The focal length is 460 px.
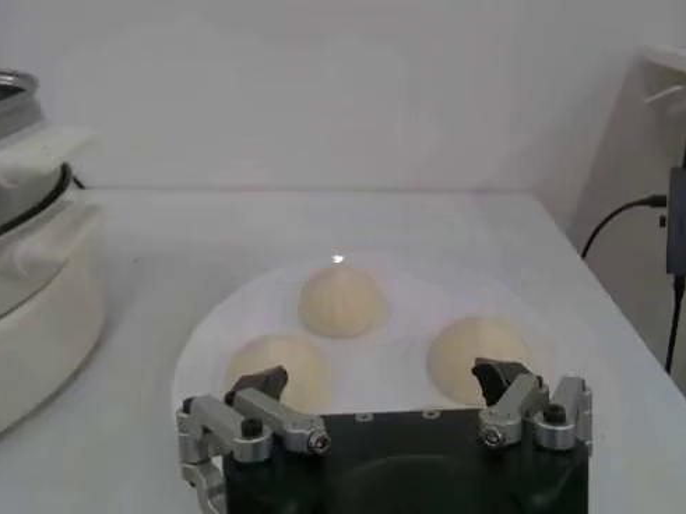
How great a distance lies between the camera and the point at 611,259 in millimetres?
747

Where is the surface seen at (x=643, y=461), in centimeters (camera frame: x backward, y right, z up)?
(-30.0, 20.2, -13.8)

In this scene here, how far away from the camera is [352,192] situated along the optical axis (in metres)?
0.717

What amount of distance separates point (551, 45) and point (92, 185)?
0.690m

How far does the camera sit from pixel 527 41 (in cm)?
60.0

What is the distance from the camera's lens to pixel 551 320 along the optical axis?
1.418 feet

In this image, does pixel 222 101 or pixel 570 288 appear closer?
pixel 570 288

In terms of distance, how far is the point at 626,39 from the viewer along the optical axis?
59.5 centimetres

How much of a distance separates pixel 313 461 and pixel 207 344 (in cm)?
29.0

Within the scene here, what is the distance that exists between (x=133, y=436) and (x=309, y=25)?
1.683 feet

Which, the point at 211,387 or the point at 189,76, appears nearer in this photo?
the point at 211,387

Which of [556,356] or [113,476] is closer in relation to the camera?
[113,476]

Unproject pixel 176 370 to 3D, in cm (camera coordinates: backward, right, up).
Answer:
(-37.8, -13.4, -9.2)

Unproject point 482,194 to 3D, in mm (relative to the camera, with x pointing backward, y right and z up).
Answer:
(-698, 212, 94)

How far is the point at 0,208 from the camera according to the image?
0.306 m

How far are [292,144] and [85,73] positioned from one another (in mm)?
291

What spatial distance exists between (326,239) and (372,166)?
0.553 ft

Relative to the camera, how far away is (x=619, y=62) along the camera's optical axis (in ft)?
2.000

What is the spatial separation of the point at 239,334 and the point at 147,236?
257 millimetres

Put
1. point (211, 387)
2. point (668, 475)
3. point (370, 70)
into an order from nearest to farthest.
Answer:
point (668, 475) → point (211, 387) → point (370, 70)

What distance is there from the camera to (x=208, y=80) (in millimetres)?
638

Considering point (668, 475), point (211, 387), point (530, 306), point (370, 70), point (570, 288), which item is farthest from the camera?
point (370, 70)

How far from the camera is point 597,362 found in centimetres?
38.2
